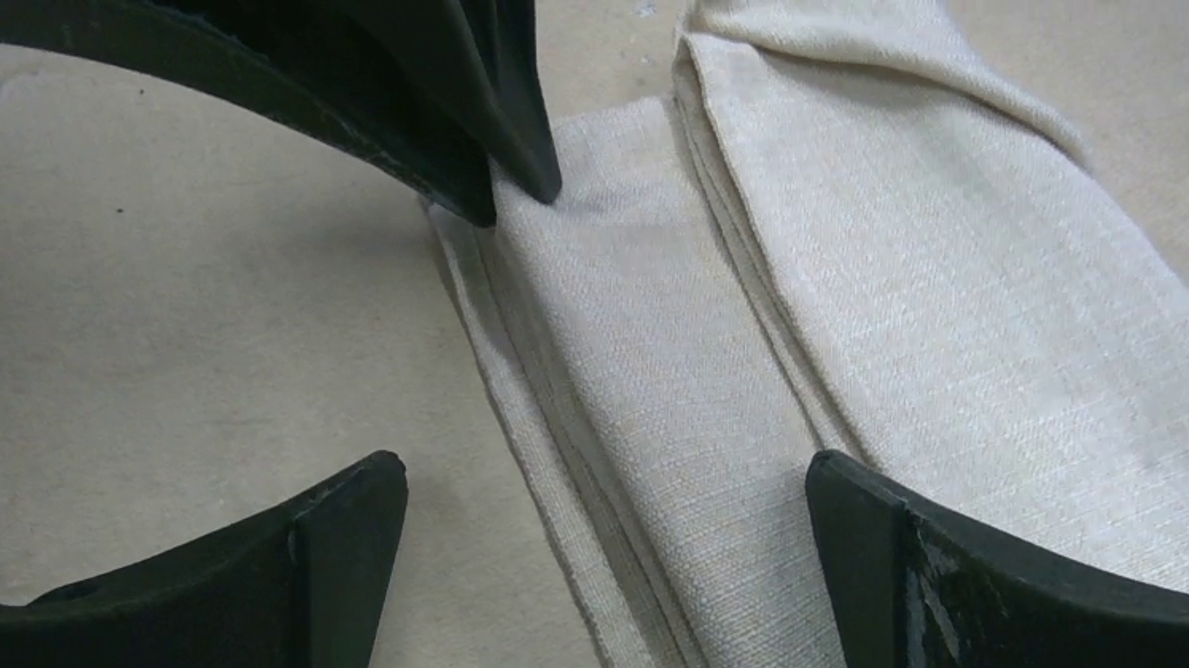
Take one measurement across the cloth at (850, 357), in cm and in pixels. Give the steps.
Real size ≈ 15.6 cm
Endpoints: (530, 483), (1146, 241)
Size in pixels = √((1146 − 530)² + (483 − 241)²) = 662 px
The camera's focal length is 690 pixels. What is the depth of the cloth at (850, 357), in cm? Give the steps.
Depth = focal length × real size ÷ size in pixels = 690 × 15.6 ÷ 662 = 16.3 cm
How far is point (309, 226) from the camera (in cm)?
18.4
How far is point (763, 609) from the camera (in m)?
0.139
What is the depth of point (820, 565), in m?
0.144
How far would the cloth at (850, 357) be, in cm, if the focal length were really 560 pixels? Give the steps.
Depth = focal length × real size ÷ size in pixels = 560 × 15.6 ÷ 662 = 13.2 cm
